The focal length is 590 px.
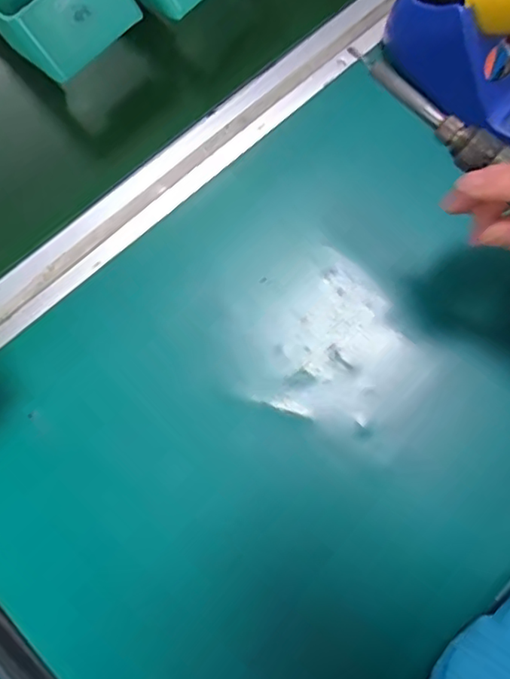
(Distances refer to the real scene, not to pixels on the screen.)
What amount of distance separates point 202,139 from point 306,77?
0.291 feet

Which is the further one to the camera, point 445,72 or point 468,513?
point 468,513

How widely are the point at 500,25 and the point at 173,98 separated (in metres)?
0.218

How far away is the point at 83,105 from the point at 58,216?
8.7 centimetres

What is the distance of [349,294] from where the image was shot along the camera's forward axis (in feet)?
1.563

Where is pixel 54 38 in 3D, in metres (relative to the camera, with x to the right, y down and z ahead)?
(-0.130, -0.196, 0.385)

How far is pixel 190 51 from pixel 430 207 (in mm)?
206

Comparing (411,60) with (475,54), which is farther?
(411,60)

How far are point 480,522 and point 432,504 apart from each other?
0.132 feet

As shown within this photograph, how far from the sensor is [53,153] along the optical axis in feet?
1.351

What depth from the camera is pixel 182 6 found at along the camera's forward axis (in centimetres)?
40.4

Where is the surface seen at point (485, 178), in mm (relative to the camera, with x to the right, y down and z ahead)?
(100, -69, 248)

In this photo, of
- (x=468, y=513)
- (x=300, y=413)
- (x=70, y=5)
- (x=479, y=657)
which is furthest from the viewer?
(x=300, y=413)

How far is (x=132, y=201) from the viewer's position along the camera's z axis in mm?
395

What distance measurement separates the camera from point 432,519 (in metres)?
0.504

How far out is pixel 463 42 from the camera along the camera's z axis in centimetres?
33.9

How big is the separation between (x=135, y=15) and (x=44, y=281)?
7.58 inches

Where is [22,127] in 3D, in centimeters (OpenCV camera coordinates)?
(-16.3, -14.9, 41.9)

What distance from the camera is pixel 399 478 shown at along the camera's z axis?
1.681 ft

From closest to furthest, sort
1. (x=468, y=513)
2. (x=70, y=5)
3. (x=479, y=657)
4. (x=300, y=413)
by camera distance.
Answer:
1. (x=479, y=657)
2. (x=70, y=5)
3. (x=468, y=513)
4. (x=300, y=413)

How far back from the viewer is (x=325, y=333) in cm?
50.2

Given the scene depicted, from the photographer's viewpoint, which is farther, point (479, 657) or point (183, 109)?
point (183, 109)

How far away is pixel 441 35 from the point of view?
0.347 metres
